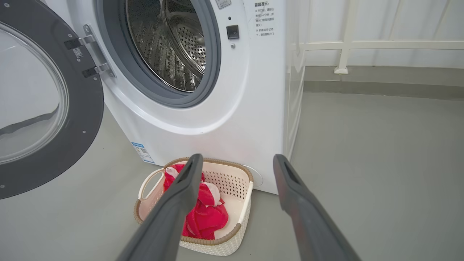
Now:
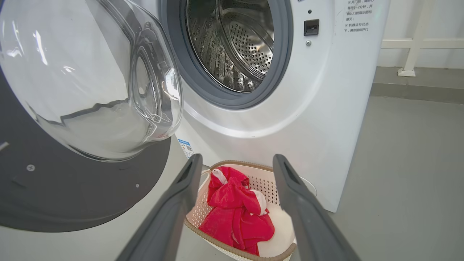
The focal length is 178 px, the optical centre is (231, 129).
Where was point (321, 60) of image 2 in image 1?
[245, 60]
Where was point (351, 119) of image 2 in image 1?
[275, 110]
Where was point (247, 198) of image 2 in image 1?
[200, 191]
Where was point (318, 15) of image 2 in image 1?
[237, 21]
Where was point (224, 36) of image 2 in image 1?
[173, 38]
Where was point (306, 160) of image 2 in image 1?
[248, 150]
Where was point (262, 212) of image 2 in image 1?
[216, 203]
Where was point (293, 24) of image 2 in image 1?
[219, 29]
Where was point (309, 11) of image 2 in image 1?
[229, 18]
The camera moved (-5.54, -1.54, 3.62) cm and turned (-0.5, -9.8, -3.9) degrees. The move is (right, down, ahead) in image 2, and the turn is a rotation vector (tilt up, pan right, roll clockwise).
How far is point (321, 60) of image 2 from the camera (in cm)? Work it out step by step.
In image 1: (245, 60)
Lens distortion: small
Corrected for the turn = (245, 60) rotated by (0.5, 9.8, 3.9) degrees = (281, 58)
Shift in x = 281 - 321 = -40 px
Pixels from centre = 281 - 231 = 50 px
Depth = (focal length × move right - pixels from centre × move ahead) / shift = (178 × (-5.54) - 50 × 3.62) / (-40) = (-986.12 - 181) / (-40) = -1167.12 / (-40) = 29.2 cm
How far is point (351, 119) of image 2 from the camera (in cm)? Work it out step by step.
In image 1: (275, 110)
Lens distortion: small
Corrected for the turn = (275, 110) rotated by (0.5, 9.8, 3.9) degrees = (310, 112)
Shift in x = 310 - 351 = -41 px
Pixels from centre = 310 - 231 = 79 px
Depth = (focal length × move right - pixels from centre × move ahead) / shift = (178 × (-5.54) - 79 × 3.62) / (-41) = (-986.12 - 285.98) / (-41) = -1272.1 / (-41) = 31.0 cm
